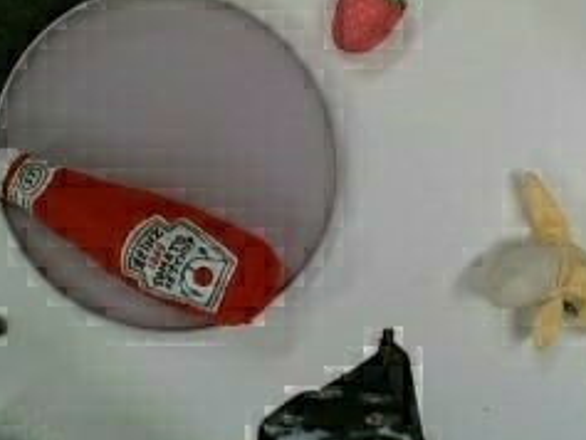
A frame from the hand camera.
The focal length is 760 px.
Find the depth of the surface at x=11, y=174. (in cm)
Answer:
Approximately 53.2cm
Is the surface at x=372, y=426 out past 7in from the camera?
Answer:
No
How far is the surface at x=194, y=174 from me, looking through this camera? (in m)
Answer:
Approximately 0.563m
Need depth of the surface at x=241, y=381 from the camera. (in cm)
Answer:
Approximately 55.9cm
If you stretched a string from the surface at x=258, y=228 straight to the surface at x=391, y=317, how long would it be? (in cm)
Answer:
Approximately 11.7cm
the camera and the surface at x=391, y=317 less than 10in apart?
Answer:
No
